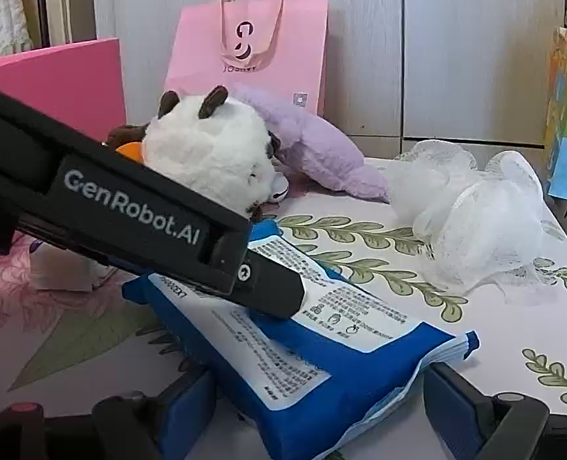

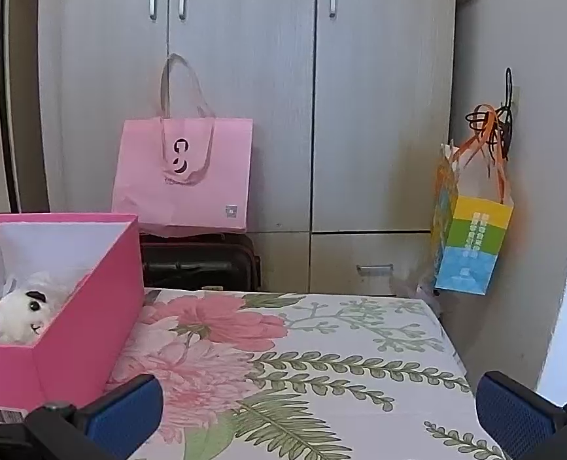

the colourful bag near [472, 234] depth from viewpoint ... 81.3 centimeters.
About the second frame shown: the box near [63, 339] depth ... 33.0 centimeters.
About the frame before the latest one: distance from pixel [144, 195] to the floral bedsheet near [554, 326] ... 17.0 centimeters.
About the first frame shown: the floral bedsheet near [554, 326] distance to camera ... 18.1 centimeters.
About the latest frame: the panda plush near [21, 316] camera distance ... 37.4 centimeters.
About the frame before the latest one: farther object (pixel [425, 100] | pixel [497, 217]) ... Pixel [425, 100].
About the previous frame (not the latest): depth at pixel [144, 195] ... 10.8 centimeters.
